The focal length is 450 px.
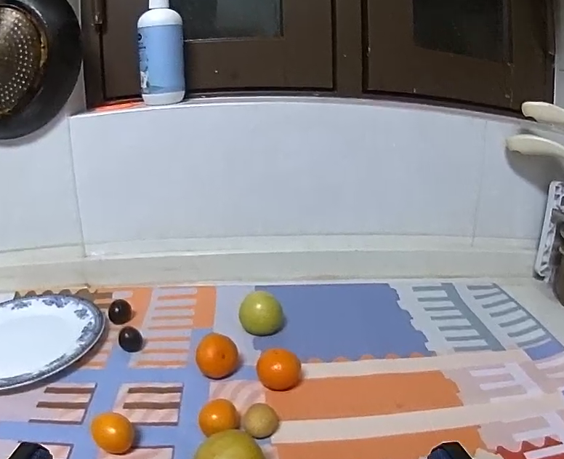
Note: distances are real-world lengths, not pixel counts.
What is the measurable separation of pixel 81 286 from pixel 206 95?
327mm

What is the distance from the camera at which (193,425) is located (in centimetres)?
33.9

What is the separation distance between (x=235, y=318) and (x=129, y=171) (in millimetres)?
245

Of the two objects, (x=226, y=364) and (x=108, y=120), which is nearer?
(x=226, y=364)

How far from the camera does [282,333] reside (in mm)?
488

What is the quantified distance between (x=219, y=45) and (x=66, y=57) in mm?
213

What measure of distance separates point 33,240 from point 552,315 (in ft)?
2.465

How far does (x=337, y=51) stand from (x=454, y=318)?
40.3 centimetres

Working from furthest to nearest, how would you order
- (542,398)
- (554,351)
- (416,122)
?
(416,122), (554,351), (542,398)

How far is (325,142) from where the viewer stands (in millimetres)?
594

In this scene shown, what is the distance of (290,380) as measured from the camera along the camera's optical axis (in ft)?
1.252

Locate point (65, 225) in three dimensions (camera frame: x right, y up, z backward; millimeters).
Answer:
(-306, 14, -587)

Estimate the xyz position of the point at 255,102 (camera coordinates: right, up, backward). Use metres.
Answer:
(-0.032, 0.167, -0.571)

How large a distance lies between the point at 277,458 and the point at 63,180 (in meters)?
0.466

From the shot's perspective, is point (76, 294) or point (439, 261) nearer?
point (76, 294)

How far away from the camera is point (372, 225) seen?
636 mm

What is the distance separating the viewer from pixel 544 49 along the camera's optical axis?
638mm

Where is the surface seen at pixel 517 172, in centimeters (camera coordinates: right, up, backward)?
(36.8, 10.2, -63.2)

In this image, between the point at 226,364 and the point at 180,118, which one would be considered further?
the point at 180,118

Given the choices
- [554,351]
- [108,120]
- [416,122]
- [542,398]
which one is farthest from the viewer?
[416,122]

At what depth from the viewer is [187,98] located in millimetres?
606

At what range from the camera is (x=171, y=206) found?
597 millimetres

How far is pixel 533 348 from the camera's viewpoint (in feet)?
1.498
